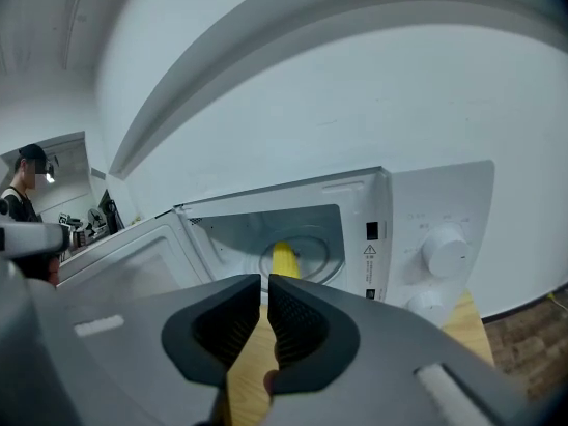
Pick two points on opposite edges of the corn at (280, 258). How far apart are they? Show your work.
True size ≈ 5.1 cm
Endpoints: (271, 258), (296, 260)
Size in the image = √((296 - 271)² + (260 - 258)²) = 25 px
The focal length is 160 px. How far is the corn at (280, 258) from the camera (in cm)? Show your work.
Distance = focal length · true size / size in the image = 160 · 5.1 / 25 = 32.6 cm
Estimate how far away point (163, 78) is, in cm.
50.0
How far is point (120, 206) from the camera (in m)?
1.642
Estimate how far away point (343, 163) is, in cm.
45.6
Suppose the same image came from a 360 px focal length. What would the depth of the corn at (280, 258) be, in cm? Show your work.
Distance = focal length · true size / size in the image = 360 · 5.1 / 25 = 73.4 cm
